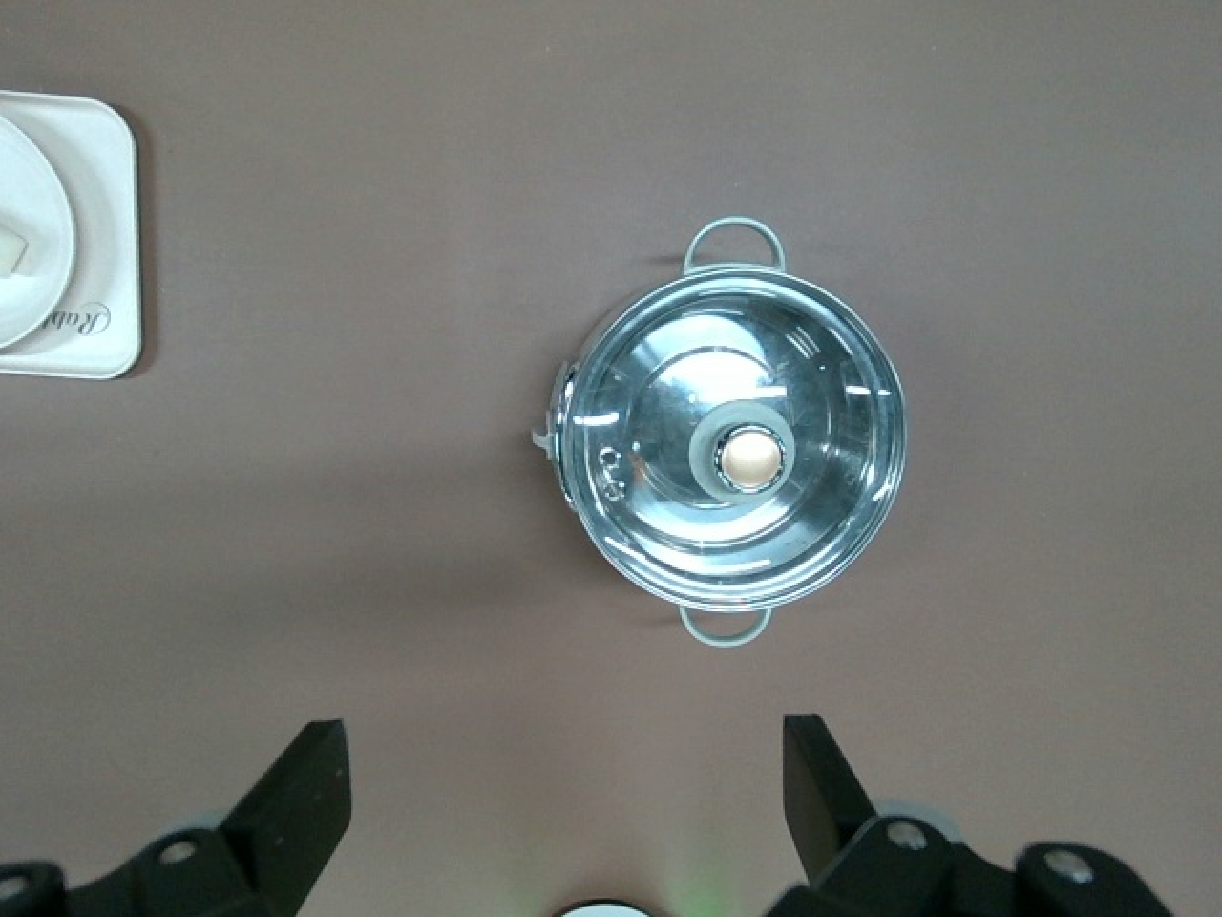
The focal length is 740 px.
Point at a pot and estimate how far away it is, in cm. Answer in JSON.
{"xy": [722, 440], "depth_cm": 47.2}
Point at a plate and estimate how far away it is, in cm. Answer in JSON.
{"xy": [35, 211], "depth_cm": 59.3}
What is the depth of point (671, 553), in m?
0.564
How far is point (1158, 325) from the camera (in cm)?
64.4
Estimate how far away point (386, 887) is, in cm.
70.4
